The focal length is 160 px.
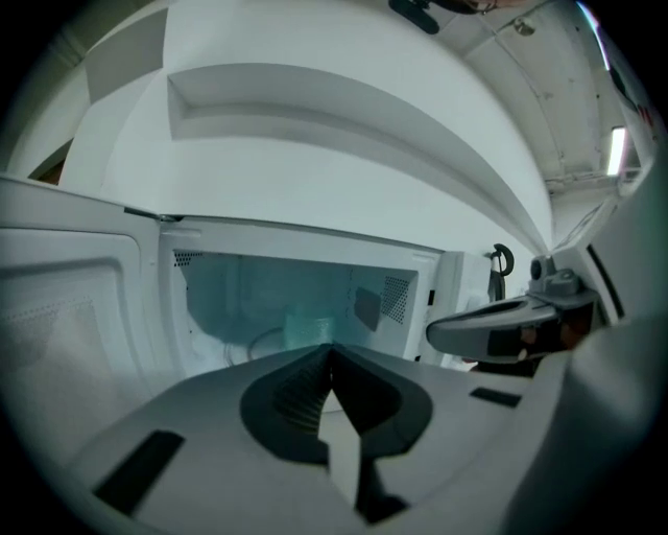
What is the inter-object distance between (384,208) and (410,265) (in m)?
0.36

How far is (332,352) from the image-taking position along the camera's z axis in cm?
9.9

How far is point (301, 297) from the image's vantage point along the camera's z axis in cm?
40.5

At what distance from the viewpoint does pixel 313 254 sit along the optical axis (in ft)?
0.50

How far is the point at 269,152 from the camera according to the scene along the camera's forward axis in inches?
14.74

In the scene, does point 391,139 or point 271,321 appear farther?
point 391,139

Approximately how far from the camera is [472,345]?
84 mm

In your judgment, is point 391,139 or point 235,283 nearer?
point 235,283

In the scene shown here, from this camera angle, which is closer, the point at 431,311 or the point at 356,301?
the point at 431,311

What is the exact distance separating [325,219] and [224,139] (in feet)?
1.30

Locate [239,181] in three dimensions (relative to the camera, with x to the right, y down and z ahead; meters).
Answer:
(-0.258, -0.235, 0.361)

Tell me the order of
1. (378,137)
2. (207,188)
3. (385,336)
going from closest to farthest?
(385,336), (207,188), (378,137)

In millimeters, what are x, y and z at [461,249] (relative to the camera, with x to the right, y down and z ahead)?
(596, -84, 616)

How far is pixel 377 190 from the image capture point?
0.47 meters

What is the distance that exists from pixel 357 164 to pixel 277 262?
0.39 meters

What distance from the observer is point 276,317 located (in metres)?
0.39

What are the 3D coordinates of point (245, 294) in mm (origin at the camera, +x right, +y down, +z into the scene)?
(-225, 69, 368)

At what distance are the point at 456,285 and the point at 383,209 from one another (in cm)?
37.8

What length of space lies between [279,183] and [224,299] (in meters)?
0.33

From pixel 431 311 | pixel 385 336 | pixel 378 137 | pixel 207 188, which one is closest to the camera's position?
pixel 431 311

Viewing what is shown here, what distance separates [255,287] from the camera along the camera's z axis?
0.37m

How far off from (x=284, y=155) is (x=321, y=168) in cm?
11.7

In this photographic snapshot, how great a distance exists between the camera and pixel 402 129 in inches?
16.97
